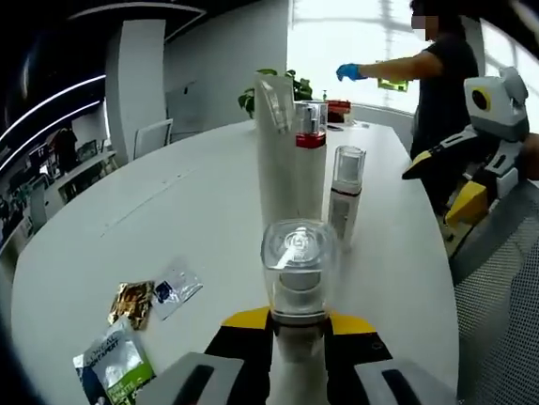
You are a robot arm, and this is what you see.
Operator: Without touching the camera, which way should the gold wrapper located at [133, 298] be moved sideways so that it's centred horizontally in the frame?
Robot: right
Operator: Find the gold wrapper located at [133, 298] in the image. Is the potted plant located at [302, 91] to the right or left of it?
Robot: right
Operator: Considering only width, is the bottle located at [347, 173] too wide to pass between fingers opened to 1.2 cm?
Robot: yes
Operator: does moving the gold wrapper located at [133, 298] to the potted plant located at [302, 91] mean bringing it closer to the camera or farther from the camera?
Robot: farther
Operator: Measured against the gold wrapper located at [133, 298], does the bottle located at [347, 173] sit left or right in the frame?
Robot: right
